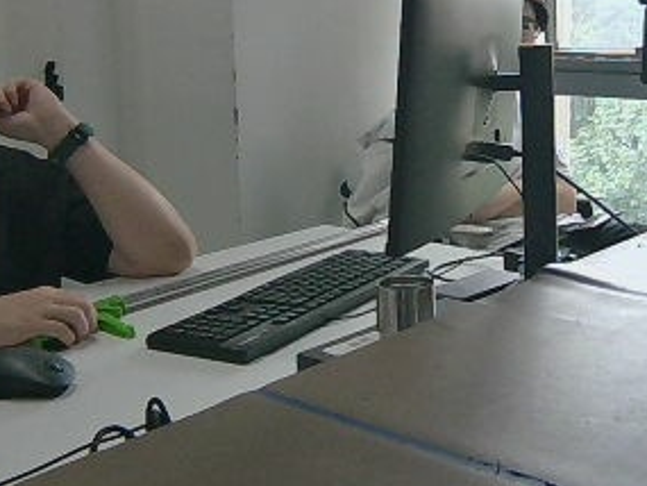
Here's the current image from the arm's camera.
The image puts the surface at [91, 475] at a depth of 68.2 centimetres.
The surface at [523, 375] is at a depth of 81.8 centimetres.
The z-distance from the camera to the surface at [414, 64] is 102.8 centimetres.
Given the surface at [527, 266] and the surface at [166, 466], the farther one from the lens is the surface at [527, 266].
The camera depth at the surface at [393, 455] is 68.6 centimetres.
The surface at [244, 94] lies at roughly 239.5 centimetres from the camera.
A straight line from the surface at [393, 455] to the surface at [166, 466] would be 14.2 centimetres long.
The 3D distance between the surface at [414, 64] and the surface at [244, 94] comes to 140.1 centimetres.
